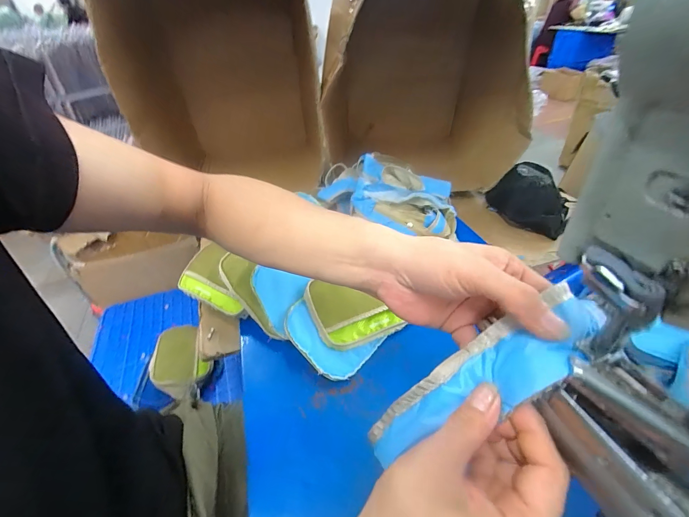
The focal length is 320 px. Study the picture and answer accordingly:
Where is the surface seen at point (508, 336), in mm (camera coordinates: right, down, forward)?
(112, 54, 217)

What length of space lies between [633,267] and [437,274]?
10.3 cm

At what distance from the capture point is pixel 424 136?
1372 millimetres

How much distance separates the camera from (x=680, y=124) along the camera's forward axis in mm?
109

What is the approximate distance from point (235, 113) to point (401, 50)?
0.845 m

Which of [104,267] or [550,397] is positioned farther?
[104,267]

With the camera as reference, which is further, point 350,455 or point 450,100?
point 450,100

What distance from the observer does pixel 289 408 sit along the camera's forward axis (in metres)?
0.473

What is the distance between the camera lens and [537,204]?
84.4cm

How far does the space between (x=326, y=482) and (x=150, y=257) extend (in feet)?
3.497

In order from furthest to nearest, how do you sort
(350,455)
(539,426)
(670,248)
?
(350,455), (539,426), (670,248)

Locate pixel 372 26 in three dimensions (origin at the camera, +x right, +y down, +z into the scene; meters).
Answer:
(0.094, -0.769, 1.049)

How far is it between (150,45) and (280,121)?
0.643 m

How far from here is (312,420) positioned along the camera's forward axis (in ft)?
1.471

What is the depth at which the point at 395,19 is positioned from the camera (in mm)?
979

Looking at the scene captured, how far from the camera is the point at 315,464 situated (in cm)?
42.1

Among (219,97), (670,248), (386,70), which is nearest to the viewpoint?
(670,248)

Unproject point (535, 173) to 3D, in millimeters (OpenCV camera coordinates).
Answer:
(527, -234, 870)

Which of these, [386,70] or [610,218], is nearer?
[610,218]

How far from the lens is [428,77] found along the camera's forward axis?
114.5 centimetres

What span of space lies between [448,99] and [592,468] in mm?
1285

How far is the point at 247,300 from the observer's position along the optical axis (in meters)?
0.532

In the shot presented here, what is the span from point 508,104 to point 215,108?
1297 mm
